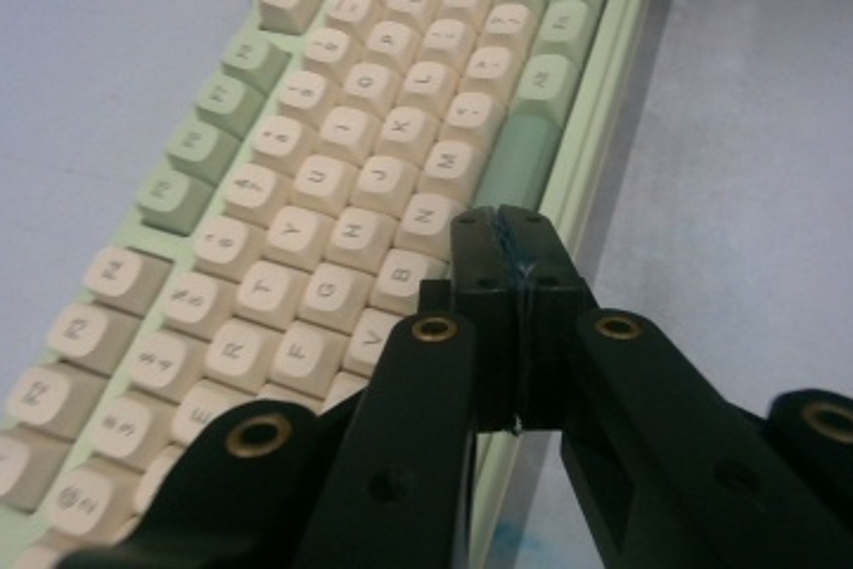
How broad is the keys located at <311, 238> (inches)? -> Maybe 0.7 in.
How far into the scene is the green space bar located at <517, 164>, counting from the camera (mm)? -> About 148 mm.
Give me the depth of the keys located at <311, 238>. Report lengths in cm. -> It's about 15.0 cm away.
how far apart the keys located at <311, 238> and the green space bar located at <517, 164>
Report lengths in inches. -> My estimate is 2.5 in.
